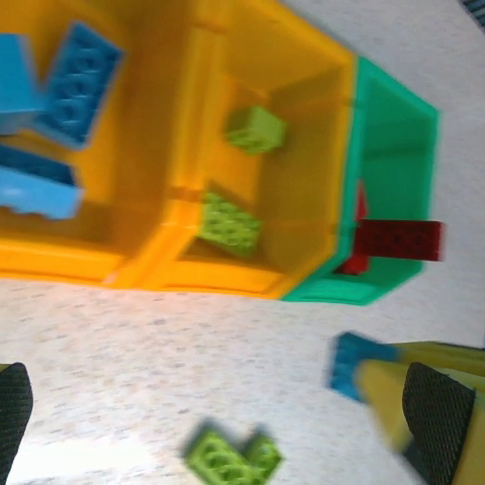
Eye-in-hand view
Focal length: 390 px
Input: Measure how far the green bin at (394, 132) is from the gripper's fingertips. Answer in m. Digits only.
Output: 0.341
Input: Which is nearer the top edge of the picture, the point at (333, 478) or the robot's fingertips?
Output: the robot's fingertips
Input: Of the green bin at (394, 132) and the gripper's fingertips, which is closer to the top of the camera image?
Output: the green bin at (394, 132)
